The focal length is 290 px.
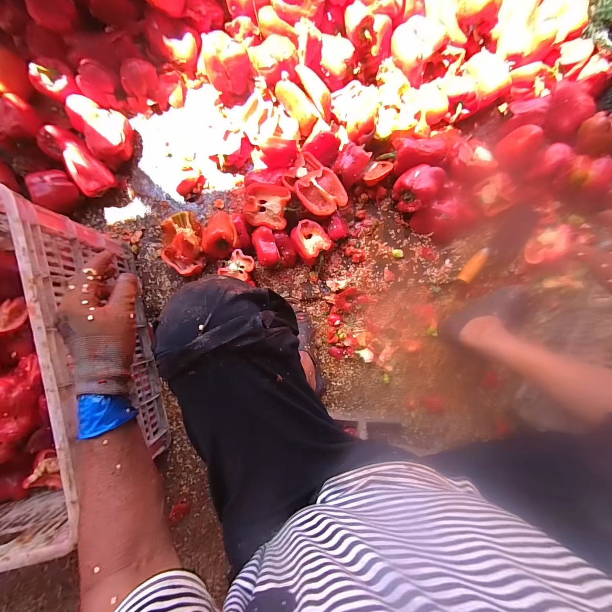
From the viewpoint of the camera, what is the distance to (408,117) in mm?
673

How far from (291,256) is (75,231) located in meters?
0.395

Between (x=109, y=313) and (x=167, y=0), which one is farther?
(x=167, y=0)

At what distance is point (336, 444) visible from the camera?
15.25 inches

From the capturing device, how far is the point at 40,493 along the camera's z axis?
0.528 meters

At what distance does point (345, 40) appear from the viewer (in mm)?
621

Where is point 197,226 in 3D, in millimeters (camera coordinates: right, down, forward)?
(-241, -176, 641)

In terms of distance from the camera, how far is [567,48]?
67.0 centimetres

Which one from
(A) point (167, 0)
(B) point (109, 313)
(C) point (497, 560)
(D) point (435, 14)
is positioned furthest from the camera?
(D) point (435, 14)

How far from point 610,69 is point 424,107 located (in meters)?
0.426

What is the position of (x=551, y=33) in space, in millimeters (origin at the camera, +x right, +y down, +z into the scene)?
(537, -596, 631)

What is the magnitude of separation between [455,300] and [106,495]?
711 millimetres

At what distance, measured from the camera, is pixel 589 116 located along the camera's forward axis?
2.051 feet

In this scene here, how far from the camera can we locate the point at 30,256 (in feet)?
1.305

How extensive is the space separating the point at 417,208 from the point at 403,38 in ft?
1.281

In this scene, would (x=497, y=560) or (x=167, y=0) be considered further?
(x=167, y=0)

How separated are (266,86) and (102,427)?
2.403 feet

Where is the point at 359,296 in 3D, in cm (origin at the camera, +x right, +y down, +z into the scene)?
(12.7, -2.2, 67.9)

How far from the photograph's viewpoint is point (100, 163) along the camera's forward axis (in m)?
0.635

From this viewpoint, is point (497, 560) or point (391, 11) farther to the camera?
point (391, 11)

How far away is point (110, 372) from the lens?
0.298 m

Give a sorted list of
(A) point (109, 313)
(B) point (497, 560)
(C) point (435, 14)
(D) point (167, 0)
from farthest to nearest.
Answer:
(C) point (435, 14) > (D) point (167, 0) > (A) point (109, 313) > (B) point (497, 560)

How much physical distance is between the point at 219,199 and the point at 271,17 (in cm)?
39.8
